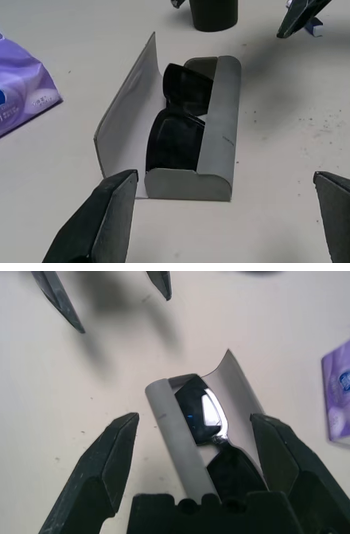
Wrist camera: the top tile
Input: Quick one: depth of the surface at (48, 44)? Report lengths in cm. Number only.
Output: 47.3
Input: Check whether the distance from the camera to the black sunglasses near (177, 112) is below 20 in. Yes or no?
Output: Yes.
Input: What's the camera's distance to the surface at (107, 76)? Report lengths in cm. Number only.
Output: 36.3
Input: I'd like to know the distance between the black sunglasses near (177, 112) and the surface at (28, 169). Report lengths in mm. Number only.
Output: 130
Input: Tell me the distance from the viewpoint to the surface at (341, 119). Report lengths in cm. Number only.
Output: 23.3
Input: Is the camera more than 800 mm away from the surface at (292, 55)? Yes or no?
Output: No.
